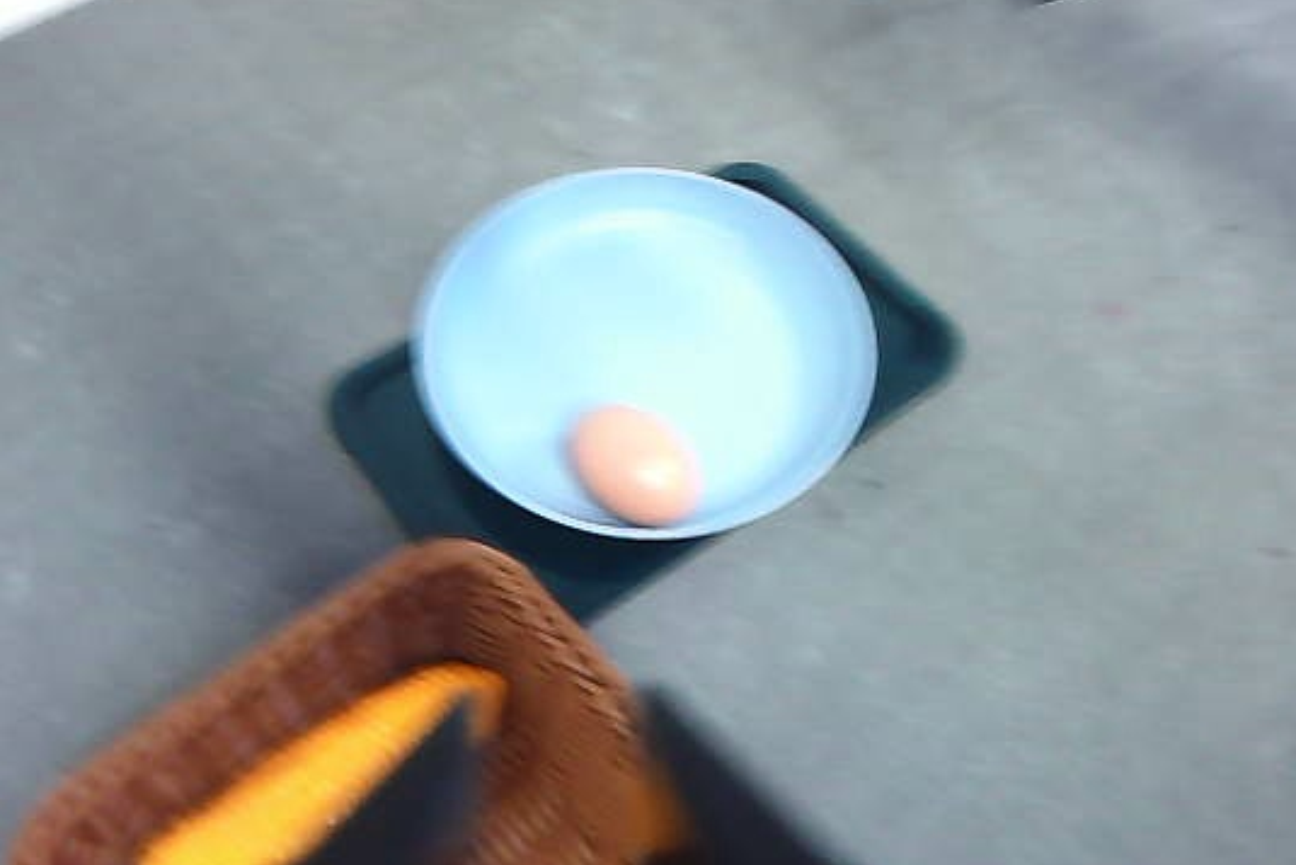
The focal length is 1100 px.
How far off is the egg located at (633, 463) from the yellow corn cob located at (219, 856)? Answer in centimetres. 37.4 centimetres
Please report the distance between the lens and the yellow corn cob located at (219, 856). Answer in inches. 3.4 inches
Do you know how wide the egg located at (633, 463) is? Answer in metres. 0.044 metres
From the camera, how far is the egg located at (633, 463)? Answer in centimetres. 45.6 centimetres
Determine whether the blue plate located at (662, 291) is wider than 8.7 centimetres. yep
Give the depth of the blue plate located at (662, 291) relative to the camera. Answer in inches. 21.4 inches
